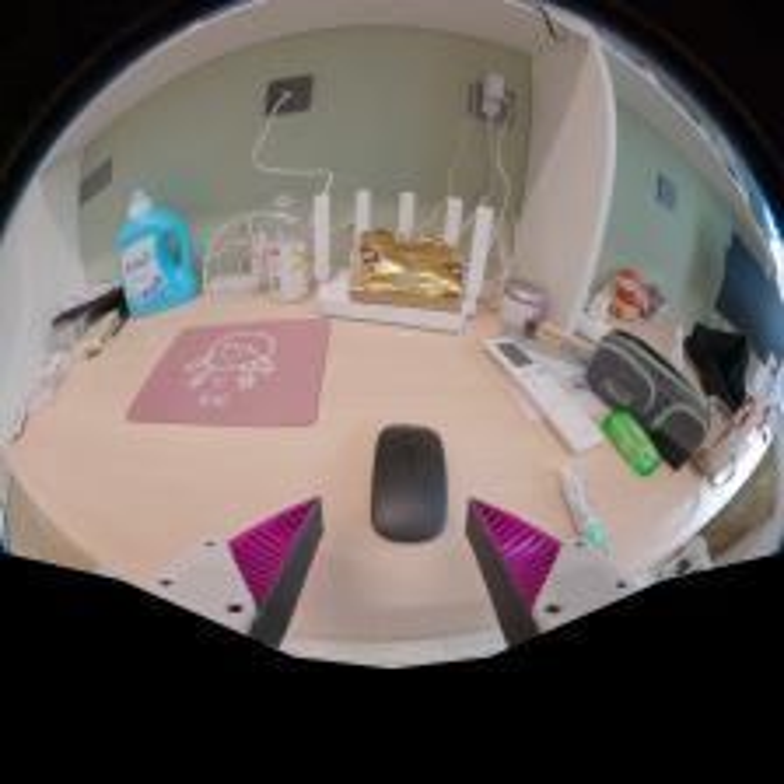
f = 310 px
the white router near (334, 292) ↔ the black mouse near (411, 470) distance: 12.5 inches
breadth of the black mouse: 2.2 inches
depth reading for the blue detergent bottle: 16.9 inches
